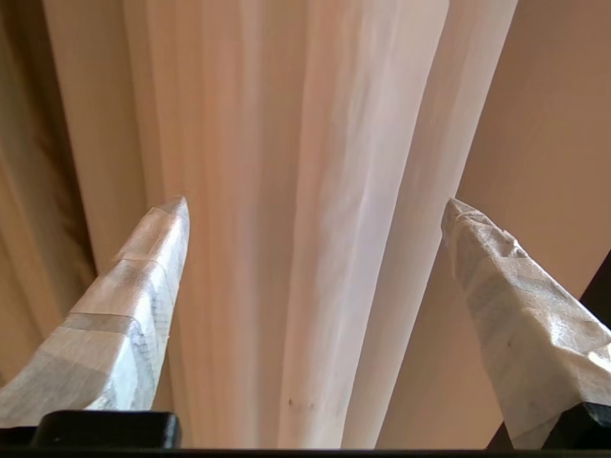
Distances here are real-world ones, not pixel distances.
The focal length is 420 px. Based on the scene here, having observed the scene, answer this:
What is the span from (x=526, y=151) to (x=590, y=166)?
3.7cm

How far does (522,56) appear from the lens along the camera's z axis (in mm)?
250

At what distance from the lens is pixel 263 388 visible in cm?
31.3

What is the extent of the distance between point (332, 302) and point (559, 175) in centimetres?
16.7

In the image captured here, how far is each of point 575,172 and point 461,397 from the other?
0.728ft

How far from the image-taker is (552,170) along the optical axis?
274 millimetres

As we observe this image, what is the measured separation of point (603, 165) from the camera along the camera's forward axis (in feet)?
0.86

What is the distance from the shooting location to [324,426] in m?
0.33

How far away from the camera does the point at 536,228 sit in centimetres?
29.7

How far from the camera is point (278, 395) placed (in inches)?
12.30

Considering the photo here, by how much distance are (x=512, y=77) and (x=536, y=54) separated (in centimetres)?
1.7

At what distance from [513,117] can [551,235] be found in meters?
0.09

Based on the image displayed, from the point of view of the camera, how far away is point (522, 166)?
28.0 centimetres

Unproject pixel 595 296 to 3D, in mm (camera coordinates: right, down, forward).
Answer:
(238, 56, 352)

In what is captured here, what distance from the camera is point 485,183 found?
29.4 cm

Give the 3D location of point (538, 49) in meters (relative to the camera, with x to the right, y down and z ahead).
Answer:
(0.132, -0.102, 0.245)

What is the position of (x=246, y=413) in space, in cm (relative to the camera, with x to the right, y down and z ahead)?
(-4.8, 15.0, 33.1)
